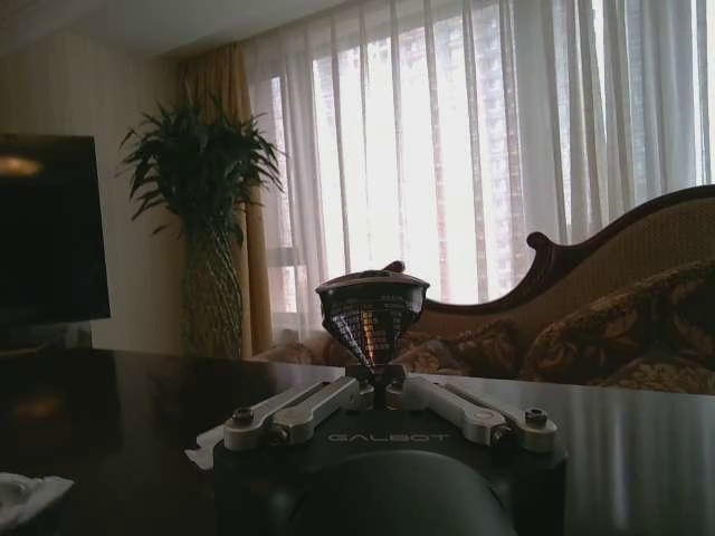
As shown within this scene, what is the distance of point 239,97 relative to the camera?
262.9 cm

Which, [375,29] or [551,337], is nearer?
[551,337]

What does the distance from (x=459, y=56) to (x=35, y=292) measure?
2337mm

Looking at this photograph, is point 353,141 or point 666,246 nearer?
point 666,246

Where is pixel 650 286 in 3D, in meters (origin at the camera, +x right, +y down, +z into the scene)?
(0.797, 0.042, 1.161)

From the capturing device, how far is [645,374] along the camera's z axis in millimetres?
1040

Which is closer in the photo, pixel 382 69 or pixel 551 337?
pixel 551 337

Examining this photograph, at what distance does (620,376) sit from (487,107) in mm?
1463

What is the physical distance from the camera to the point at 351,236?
2.481 meters

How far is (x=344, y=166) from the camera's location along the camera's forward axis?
8.100ft

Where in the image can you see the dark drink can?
(371,317)

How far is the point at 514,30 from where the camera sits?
2.027m

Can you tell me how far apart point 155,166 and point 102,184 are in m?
0.602

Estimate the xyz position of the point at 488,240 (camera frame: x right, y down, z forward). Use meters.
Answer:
(0.664, -0.148, 2.137)

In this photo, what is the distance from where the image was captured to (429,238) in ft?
7.450

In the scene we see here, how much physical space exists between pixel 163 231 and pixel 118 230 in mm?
278

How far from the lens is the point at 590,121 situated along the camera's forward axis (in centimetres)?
191.5

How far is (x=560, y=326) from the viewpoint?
4.155 feet
